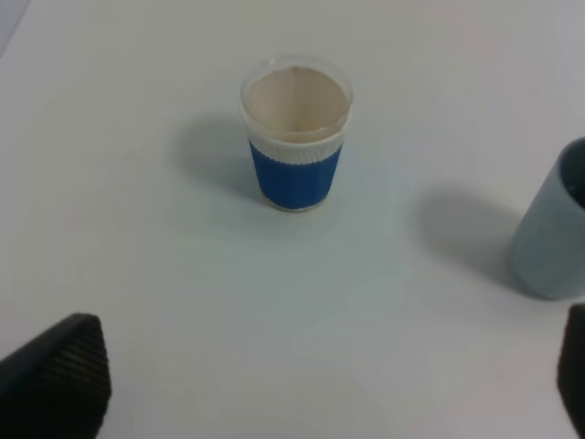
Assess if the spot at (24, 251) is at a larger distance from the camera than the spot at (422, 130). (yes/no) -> no
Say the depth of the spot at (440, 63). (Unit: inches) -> around 20.7 in
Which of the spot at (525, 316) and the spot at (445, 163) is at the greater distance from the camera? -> the spot at (445, 163)
